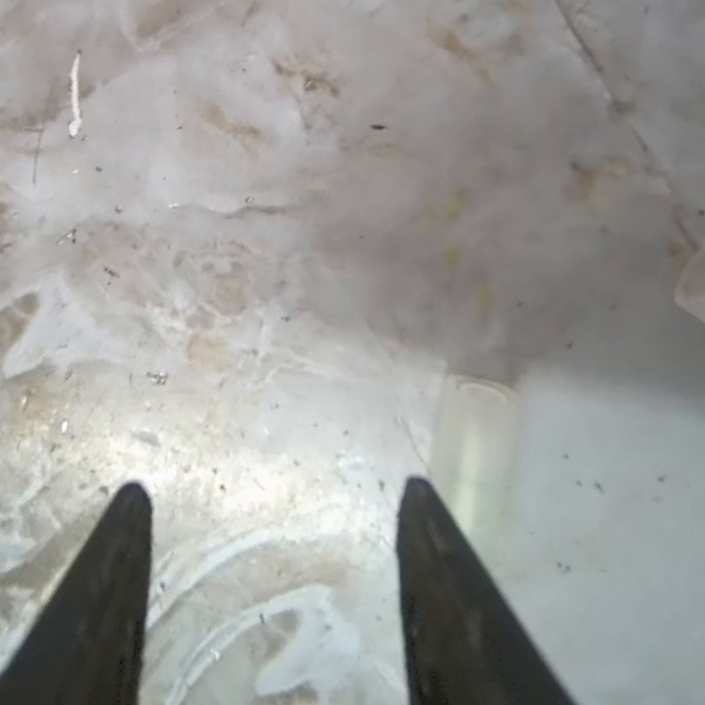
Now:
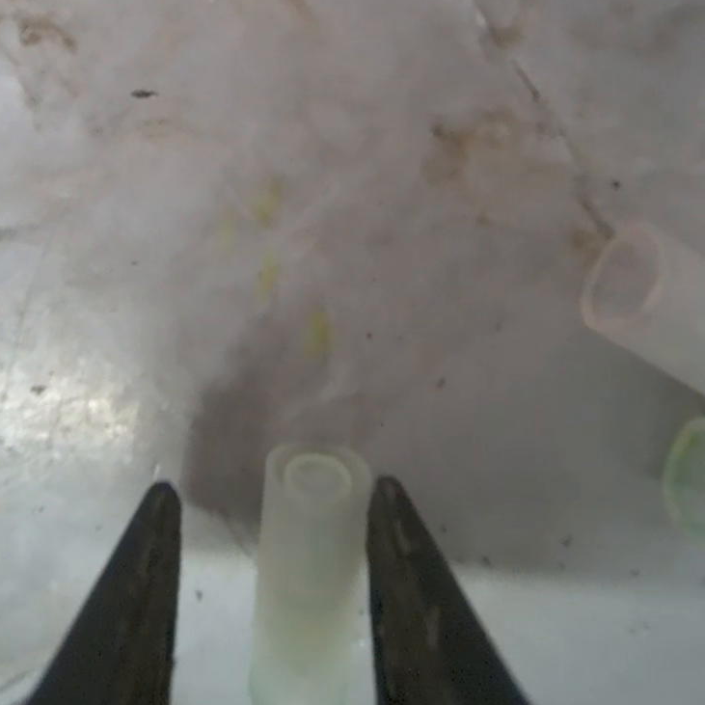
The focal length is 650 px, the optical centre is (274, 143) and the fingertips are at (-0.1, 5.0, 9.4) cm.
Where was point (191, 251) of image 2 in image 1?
[399, 232]
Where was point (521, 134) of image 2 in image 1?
[633, 173]
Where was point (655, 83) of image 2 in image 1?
out of view
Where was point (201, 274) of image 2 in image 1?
[405, 249]
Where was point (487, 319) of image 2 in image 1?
[606, 300]
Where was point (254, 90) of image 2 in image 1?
[451, 130]
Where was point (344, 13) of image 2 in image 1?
[515, 85]
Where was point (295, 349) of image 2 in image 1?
[466, 309]
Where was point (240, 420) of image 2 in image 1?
[424, 356]
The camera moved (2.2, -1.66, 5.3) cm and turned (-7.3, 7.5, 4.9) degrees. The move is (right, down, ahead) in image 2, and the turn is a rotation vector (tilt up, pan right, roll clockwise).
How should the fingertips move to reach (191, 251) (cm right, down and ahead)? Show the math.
In image 1: (399, 232)
Lens distortion: small
Without the rotation = (399, 232) rotated by (7.3, -7.5, -4.9) degrees = (315, 141)
Shift in x = 315 - 191 = 124 px
Pixels from centre = 315 - 274 = 41 px
Depth = (focal length * move right - pixels from centre * move ahead) / shift = (650 * 2.2 - 41 * 5.3) / 124 = (1430 - 217.3) / 124 = 1212.7 / 124 = 9.8 cm
Right of the camera = (x - centre x) * depth / focal length = (191 - 274) * 9.8 / 650 = -1.3 cm
Down from the camera = (y - centre y) * depth / focal length = (251 - 143) * 9.8 / 650 = 1.6 cm
From the fingertips = (right, down, depth) - fingertips = (-1.3, 1.6, 9.8) - (-0.1, 5.0, 9.4) = (-1.2, -3.4, 0.4) cm
Would closing now pinch that exact spot? no
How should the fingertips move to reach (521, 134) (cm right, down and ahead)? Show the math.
In image 1: (633, 173)
Lens distortion: small
Without the rotation = (633, 173) rotated by (7.3, -7.5, -4.9) degrees = (528, 65)
Shift in y = 65 - 134 = -69 px
Pixels from centre = 65 - 143 = -78 px
Depth = (focal length * move down - pixels from centre * move ahead) / shift = (650 * (-1.66) - (-78) * 5.3) / (-69) = (-1079 - (-413.4)) / (-69) = -665.6 / (-69) = 9.6 cm
Right of the camera = (x - centre x) * depth / focal length = (521 - 274) * 9.6 / 650 = 3.6 cm
Down from the camera = (y - centre y) * depth / focal length = (134 - 143) * 9.6 / 650 = -0.1 cm
From the fingertips = (right, down, depth) - fingertips = (3.6, -0.1, 9.6) - (-0.1, 5.0, 9.4) = (3.7, -5.1, 0.2) cm
Would closing now pinch that exact spot? no
